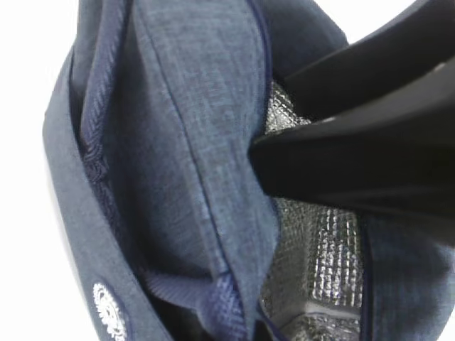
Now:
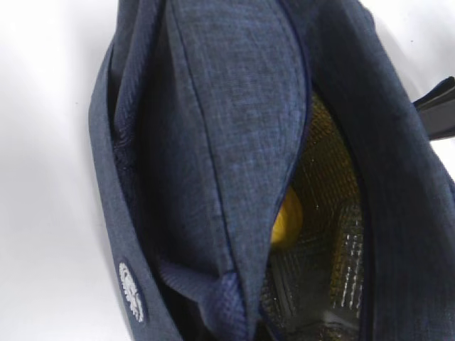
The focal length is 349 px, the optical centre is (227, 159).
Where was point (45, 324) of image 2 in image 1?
out of view
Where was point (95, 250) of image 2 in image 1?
[71, 269]
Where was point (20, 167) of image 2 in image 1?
out of view
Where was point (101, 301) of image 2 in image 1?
[77, 323]
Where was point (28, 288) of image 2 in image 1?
out of view
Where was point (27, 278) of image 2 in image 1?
out of view
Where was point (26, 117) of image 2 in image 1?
out of view
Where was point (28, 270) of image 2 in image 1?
out of view
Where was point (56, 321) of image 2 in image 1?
out of view
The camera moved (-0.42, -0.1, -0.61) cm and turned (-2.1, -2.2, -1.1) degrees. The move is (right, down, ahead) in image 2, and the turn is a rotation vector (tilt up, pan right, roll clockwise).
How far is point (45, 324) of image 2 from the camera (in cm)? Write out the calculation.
In image 1: out of view, so can't triangulate
Depth ≈ 25.3 cm
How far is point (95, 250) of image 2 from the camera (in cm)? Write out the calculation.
In image 1: (71, 269)
Lens distortion: small
Without the rotation = (71, 269) rotated by (2.1, 2.2, 1.1) degrees = (86, 251)
Parallax in x = 86 - 95 = -9 px, too small to triangulate
Depth ≈ 27.8 cm
